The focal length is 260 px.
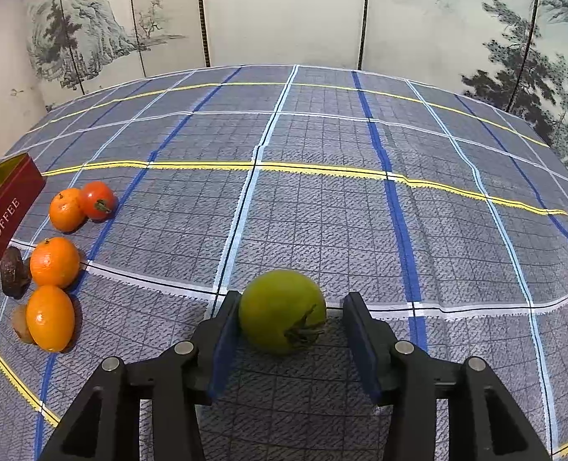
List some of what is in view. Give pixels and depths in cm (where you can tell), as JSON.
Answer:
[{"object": "plaid cloth", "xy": [315, 208], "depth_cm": 17.0}, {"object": "painted screen", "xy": [286, 3]}, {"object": "green tomato", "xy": [282, 311], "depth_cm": 9.7}, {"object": "small red tomato", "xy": [98, 200], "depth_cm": 15.4}]

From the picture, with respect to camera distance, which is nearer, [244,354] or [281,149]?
[244,354]

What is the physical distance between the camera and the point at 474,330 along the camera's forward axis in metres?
0.108

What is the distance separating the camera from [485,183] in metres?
0.191

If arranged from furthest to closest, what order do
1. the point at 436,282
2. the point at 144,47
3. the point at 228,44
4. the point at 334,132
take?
the point at 144,47 → the point at 228,44 → the point at 334,132 → the point at 436,282

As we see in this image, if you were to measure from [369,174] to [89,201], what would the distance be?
219 millimetres

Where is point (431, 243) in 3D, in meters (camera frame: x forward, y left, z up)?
(0.148, -0.096, -0.009)

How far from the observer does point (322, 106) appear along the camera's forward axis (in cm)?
28.1

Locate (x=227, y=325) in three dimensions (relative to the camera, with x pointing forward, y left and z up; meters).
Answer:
(0.090, 0.021, -0.036)

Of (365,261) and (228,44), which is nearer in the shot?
(365,261)

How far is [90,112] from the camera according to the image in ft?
1.188

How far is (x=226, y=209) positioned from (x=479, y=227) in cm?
19.0

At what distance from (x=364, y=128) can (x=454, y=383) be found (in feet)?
0.804

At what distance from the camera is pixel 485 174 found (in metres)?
0.202

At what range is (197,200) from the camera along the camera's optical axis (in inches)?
7.05

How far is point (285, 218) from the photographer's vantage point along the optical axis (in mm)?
166

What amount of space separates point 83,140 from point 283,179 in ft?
1.049

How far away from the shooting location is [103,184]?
162 millimetres
